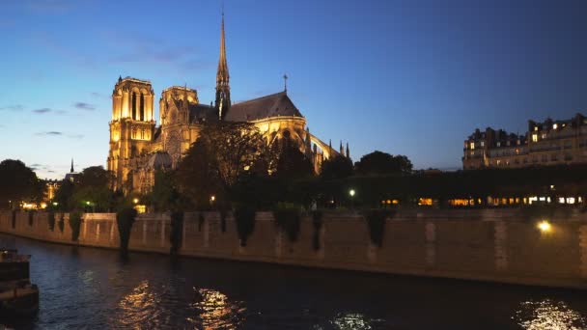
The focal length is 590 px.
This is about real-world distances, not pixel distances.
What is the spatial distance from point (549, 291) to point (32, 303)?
21824 mm

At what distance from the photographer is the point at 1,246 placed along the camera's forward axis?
57812mm

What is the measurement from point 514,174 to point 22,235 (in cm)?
6563

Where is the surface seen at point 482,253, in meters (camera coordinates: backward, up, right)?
(-28.78, -4.32, 9.22)

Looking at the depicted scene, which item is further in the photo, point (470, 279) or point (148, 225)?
point (148, 225)

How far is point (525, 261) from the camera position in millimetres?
27375

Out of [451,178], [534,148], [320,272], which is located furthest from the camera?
[534,148]

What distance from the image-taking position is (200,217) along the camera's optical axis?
4547 cm

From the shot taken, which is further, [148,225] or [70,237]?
[70,237]

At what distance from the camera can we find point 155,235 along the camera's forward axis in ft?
166

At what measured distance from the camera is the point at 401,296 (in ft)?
85.9

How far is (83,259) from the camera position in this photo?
47.0m

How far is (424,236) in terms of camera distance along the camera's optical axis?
3102 centimetres

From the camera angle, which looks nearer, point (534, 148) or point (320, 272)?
point (320, 272)

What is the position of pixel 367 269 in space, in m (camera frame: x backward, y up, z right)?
(-33.19, -5.90, 4.16)

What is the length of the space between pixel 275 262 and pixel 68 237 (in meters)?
35.6

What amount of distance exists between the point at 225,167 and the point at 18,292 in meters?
31.3

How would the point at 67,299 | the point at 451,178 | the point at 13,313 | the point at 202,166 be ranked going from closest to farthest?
the point at 13,313
the point at 67,299
the point at 451,178
the point at 202,166

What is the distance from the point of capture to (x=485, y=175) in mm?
39875

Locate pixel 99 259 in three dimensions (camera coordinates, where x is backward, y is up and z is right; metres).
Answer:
(-46.81, -7.48, -15.38)

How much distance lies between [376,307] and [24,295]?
45.8 ft

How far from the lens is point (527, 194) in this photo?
3872 cm

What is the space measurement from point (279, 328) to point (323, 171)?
54646mm
